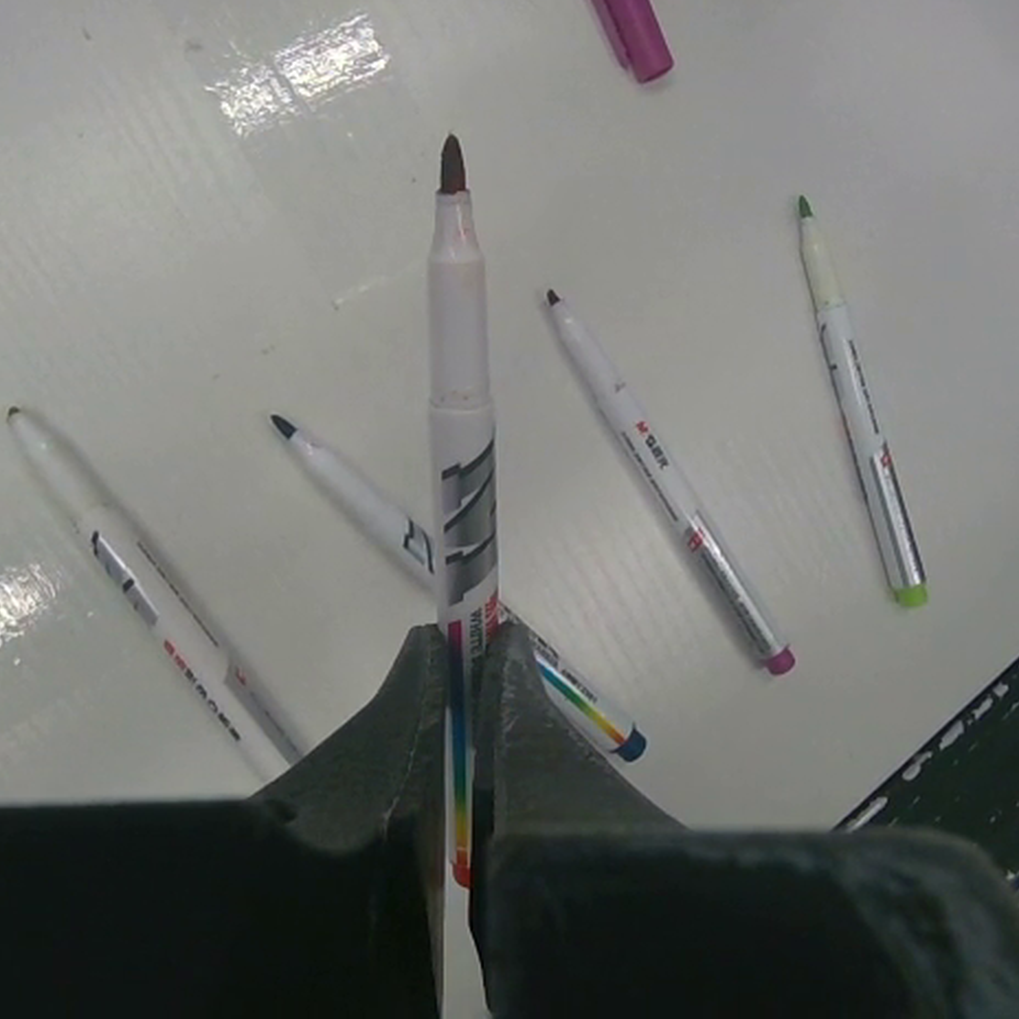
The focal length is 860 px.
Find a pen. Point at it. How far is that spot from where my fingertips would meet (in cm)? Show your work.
Where the fingertips would meet: at (473, 643), depth: about 14.8 cm
Pen: at (644, 446), depth: about 24.1 cm
Ahead = object depth - fingertip depth = 24.1 - 14.8 = 9.3 cm
Right of the fingertips: about 4.3 cm
Down from the fingertips: about -4.0 cm
Straight-line distance = sqrt(ahead^2 + right^2 + down^2) = sqrt(9.3^2 + 4.3^2 + (-4.0)^2) = 11.0 cm
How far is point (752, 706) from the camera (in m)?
0.259
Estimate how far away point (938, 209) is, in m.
0.287
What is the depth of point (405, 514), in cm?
22.2
